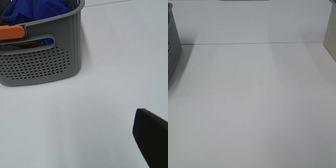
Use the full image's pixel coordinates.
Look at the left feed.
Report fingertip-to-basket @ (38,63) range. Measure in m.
0.289
